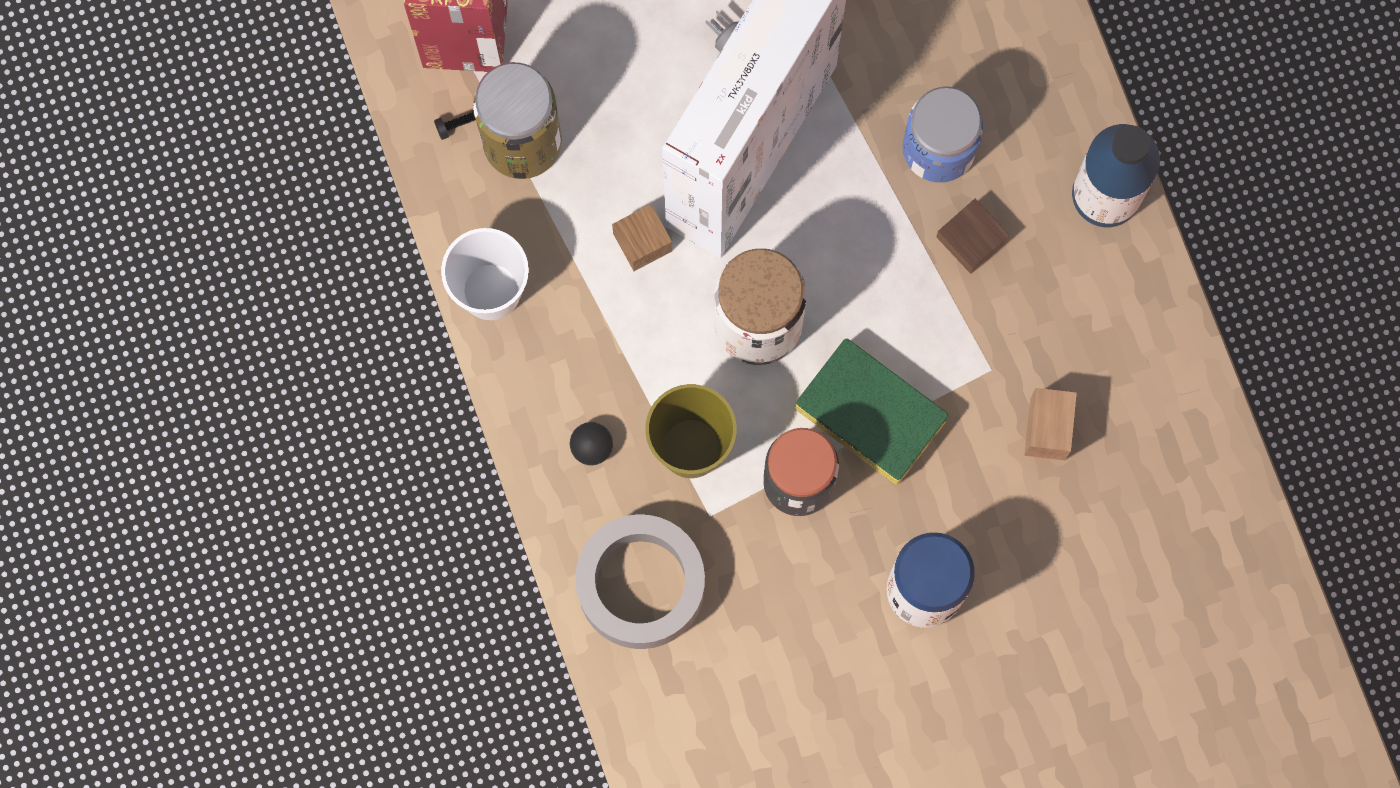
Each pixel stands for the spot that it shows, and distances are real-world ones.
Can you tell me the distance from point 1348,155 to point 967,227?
3.748 feet

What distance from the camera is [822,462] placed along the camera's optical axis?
9.006ft

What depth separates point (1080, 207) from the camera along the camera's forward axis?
113.38 inches

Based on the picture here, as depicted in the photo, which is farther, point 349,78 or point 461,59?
point 349,78

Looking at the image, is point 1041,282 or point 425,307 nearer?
point 1041,282

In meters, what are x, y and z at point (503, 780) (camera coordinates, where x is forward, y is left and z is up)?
(3.747, 0.222, -0.436)

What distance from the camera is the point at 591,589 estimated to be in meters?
2.791

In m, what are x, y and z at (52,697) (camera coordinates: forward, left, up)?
(3.764, 0.734, -0.344)

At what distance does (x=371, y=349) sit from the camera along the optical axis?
3.836m

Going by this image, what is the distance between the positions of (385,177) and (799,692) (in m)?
1.250

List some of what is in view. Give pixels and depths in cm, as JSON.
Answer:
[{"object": "can", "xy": [930, 579], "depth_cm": 271.7}, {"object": "ball", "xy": [591, 443], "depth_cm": 282.4}]

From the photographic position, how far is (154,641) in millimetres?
3775

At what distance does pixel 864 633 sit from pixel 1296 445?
3.717 ft

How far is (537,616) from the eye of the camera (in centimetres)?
378.0

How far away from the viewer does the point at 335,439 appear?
381.7cm

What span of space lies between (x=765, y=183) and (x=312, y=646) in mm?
1111

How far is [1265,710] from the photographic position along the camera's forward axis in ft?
9.251
